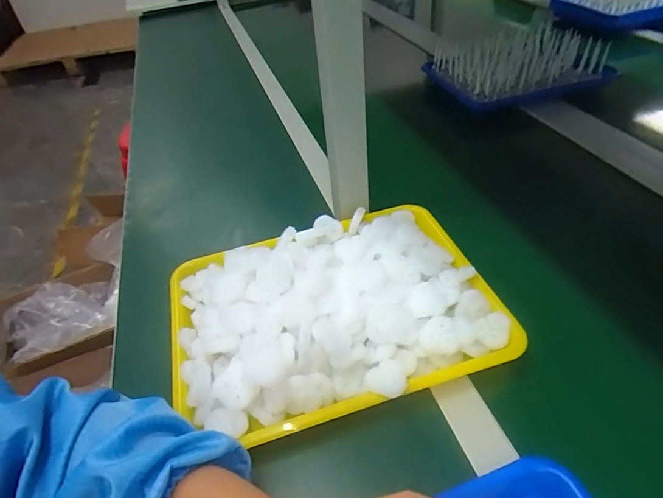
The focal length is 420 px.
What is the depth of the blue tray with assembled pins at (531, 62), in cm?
88.2
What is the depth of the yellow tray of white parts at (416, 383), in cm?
44.7
